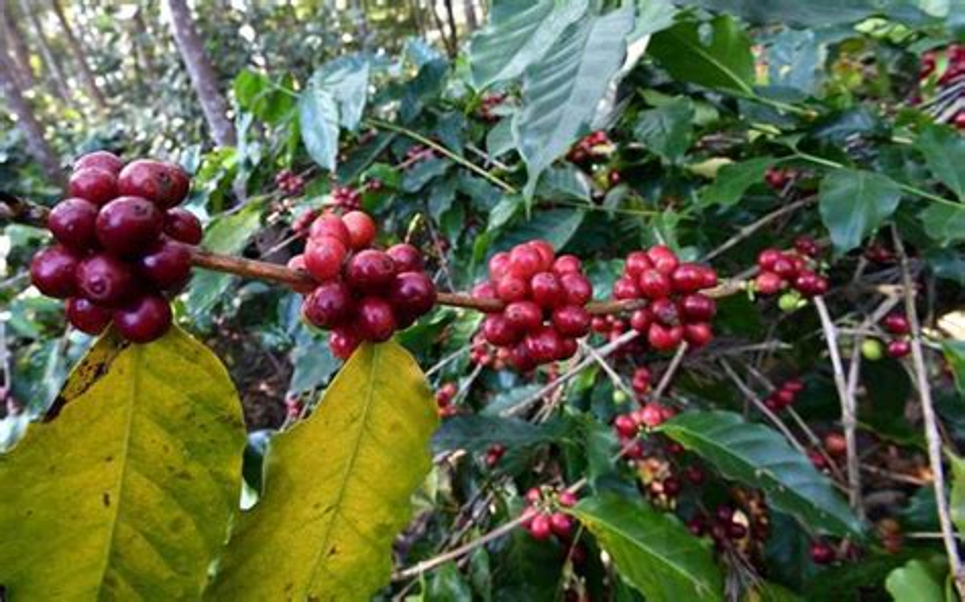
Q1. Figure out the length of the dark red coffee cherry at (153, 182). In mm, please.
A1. Estimated 16 mm.

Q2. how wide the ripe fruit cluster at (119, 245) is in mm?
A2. About 39 mm, judging by the image.

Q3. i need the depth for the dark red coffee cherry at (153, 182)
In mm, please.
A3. 227 mm.

